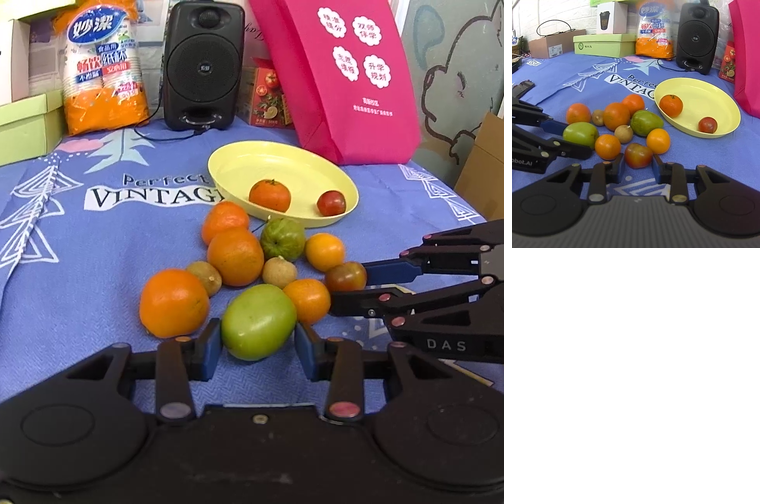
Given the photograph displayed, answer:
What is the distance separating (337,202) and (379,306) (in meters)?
0.167

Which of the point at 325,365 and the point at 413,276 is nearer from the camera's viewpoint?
the point at 325,365

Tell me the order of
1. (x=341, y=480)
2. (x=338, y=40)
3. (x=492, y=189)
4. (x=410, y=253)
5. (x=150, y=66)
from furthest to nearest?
1. (x=492, y=189)
2. (x=150, y=66)
3. (x=338, y=40)
4. (x=410, y=253)
5. (x=341, y=480)

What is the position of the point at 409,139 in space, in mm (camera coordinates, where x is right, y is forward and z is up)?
(325, 502, 236)

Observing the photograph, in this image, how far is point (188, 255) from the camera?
0.754 feet

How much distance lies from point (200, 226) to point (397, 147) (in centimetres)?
44.1

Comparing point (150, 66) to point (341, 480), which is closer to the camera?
point (341, 480)

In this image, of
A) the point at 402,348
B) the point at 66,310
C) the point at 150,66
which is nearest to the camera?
the point at 402,348

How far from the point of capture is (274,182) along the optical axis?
0.923 feet

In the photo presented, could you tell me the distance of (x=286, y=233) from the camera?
0.223m

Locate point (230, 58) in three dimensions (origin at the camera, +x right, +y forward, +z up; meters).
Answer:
(-0.035, 0.386, 0.310)

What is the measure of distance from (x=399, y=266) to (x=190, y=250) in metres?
0.163

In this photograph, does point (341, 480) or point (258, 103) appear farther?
point (258, 103)

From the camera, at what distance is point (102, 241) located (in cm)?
22.1

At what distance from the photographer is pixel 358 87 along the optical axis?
432mm

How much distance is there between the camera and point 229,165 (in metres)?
0.358

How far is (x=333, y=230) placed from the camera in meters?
0.290

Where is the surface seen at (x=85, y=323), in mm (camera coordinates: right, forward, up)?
(-108, 161, -46)

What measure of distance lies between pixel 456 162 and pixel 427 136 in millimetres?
319

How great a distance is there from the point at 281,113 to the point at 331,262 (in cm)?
37.6

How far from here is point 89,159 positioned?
0.337 meters

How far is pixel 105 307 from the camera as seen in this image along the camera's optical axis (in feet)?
0.573

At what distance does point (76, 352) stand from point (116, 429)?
0.408 feet
